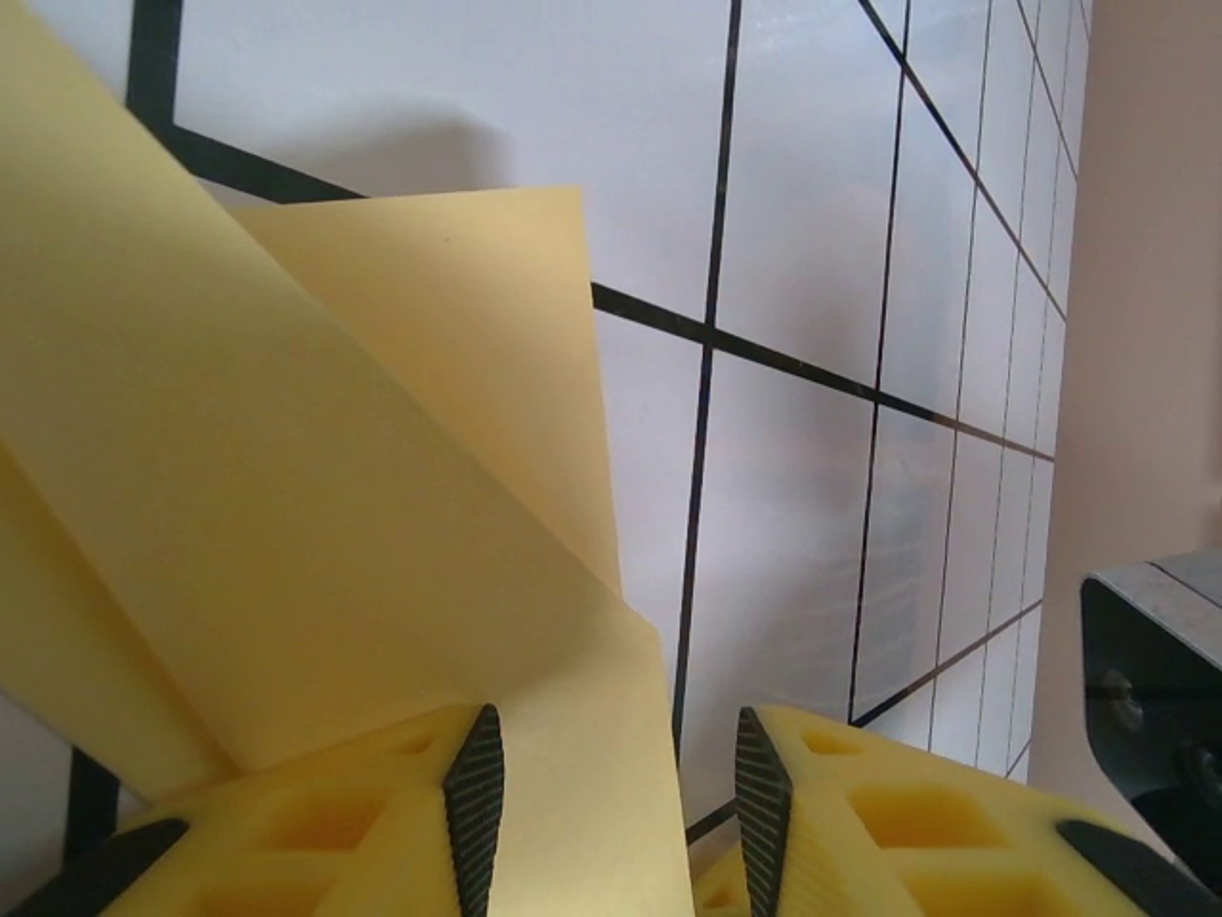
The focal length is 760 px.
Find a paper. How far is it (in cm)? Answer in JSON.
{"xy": [329, 574], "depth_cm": 8.1}
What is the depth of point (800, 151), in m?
0.17
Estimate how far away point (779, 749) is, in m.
0.08
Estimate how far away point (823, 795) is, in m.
0.07
